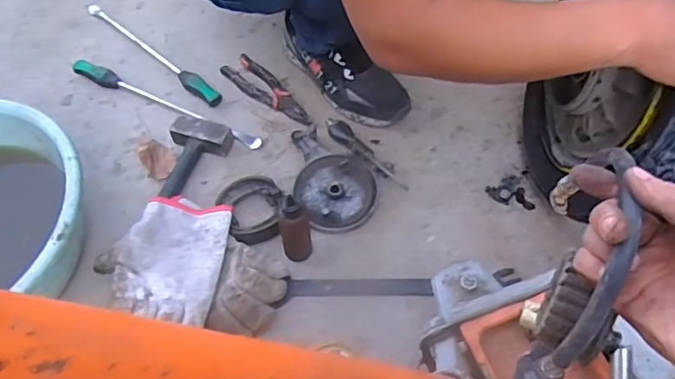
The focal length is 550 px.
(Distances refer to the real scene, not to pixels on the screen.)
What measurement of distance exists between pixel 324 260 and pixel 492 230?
0.242 metres

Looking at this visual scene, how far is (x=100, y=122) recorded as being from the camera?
2.918 feet

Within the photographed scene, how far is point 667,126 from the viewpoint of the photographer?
55.2 cm

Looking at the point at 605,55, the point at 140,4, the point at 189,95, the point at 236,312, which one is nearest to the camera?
the point at 605,55

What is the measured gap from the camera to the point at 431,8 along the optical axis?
0.549 meters

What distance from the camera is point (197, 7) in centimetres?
102.2

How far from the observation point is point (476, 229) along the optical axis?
2.556 ft

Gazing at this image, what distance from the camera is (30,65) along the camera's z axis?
0.954 meters

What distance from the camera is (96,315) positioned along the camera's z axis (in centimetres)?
17.4

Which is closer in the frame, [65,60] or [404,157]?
[404,157]

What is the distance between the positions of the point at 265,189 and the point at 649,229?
54.7 centimetres

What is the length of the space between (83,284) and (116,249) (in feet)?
0.384

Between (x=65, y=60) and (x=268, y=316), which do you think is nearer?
(x=268, y=316)

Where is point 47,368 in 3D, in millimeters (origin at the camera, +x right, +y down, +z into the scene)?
(-81, 50, 152)

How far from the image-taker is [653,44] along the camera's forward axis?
51.4cm

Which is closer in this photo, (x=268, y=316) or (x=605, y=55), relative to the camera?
(x=605, y=55)

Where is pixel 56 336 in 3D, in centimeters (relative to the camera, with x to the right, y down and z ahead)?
(-8.0, 4.2, 15.7)

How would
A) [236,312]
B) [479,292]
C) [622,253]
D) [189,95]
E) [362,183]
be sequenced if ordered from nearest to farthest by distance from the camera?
[622,253] → [479,292] → [236,312] → [362,183] → [189,95]

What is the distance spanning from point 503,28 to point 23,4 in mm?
889

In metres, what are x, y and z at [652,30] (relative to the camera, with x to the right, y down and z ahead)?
(0.293, -0.148, 0.511)

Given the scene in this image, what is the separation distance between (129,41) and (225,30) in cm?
17.0

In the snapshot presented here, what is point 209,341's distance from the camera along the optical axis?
21.3 centimetres

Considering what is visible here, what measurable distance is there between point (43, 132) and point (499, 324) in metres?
0.619
